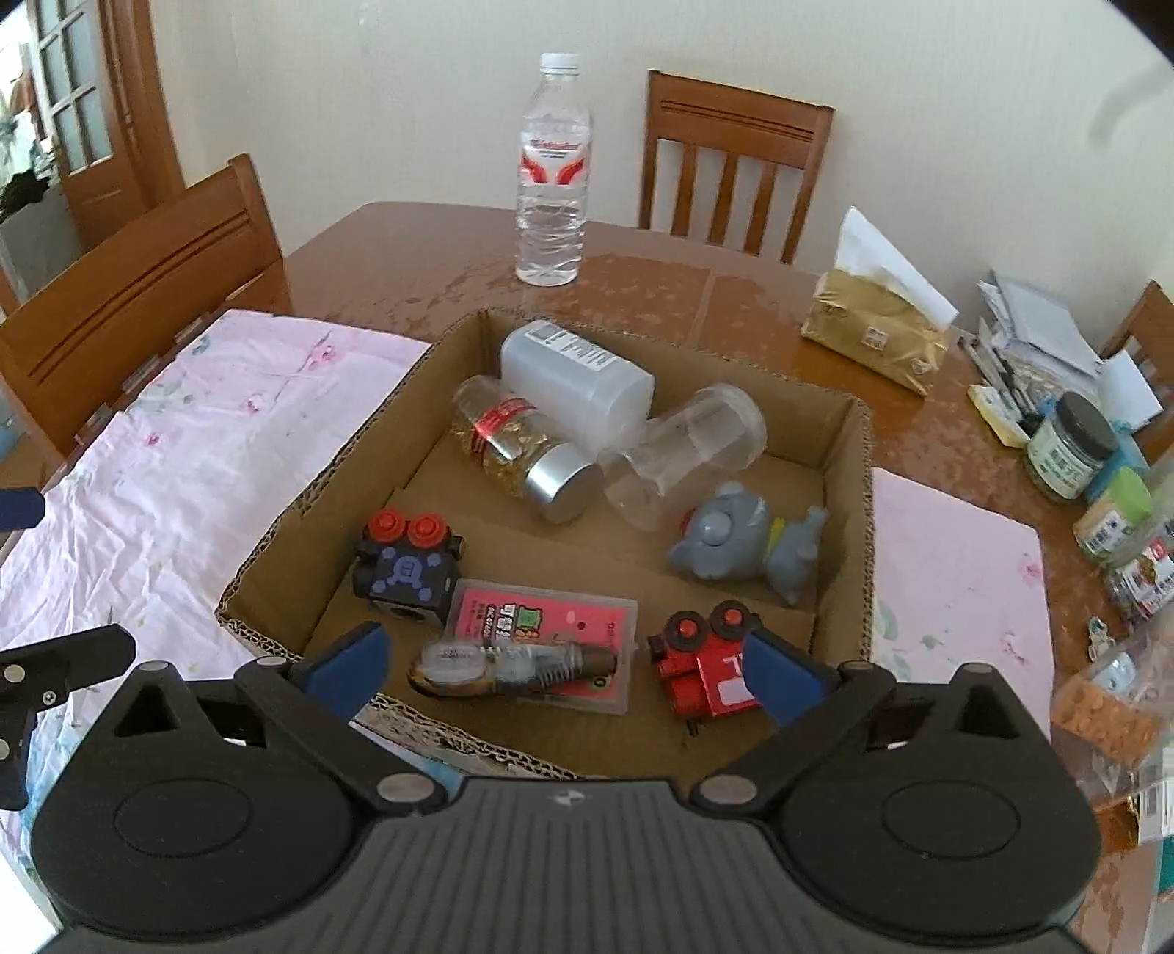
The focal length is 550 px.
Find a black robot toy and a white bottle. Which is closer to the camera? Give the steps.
Black robot toy: at (408, 569), depth ~ 24.2 cm
White bottle: at (577, 386), depth ~ 28.3 cm
Compare the depths: 24.2 < 28.3
Closer to the camera: black robot toy
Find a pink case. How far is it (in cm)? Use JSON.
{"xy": [544, 613], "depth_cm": 24.9}
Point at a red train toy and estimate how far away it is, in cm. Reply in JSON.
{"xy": [701, 665], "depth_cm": 21.6}
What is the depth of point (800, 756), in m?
0.062
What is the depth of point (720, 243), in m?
1.075
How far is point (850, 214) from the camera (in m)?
0.369
